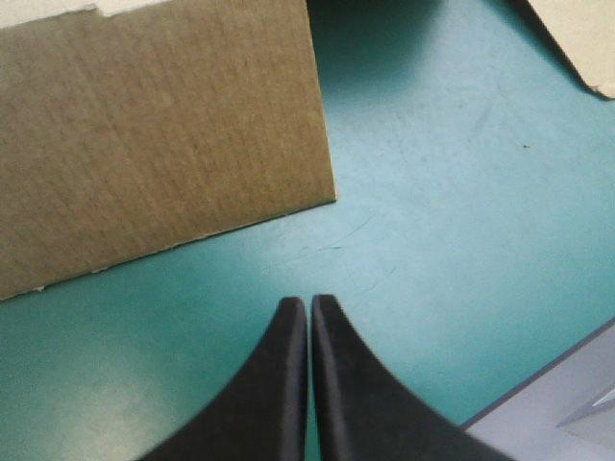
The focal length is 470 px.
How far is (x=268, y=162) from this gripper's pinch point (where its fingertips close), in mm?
82

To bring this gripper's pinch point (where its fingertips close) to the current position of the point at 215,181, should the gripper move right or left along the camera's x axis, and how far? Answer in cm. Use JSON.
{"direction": "left", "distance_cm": 3.6}

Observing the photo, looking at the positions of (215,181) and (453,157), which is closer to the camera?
(215,181)

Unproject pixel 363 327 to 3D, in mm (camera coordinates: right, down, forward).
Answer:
(25, 52, 203)

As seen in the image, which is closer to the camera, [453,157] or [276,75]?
[276,75]

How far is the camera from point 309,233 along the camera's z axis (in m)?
0.21

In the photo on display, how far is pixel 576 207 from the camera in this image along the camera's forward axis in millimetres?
215

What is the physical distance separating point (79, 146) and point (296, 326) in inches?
3.89

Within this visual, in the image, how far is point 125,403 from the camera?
0.645ft

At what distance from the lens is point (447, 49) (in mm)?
232

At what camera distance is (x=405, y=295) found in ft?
0.68

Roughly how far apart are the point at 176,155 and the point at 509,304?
0.15m

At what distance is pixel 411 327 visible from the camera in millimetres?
203

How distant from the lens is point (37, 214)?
17.1 cm

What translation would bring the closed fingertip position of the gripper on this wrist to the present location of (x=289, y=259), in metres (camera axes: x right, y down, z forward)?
(-0.008, -0.008, 0.090)

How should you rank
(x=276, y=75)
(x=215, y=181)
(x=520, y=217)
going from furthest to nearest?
(x=520, y=217) > (x=215, y=181) > (x=276, y=75)

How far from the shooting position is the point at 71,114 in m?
0.14

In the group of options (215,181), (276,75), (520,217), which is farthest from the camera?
(520,217)

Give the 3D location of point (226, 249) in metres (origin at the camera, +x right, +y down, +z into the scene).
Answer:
(-0.034, 0.019, 0.211)

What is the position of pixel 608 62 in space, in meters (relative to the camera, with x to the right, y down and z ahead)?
(0.145, -0.069, 0.229)

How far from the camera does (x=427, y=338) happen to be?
0.20 meters

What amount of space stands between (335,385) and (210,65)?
0.341ft

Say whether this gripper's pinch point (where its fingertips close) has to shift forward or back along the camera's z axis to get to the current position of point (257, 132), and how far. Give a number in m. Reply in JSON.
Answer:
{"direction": "forward", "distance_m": 0.050}

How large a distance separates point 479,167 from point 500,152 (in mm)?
12

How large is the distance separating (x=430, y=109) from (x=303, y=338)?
0.522ft
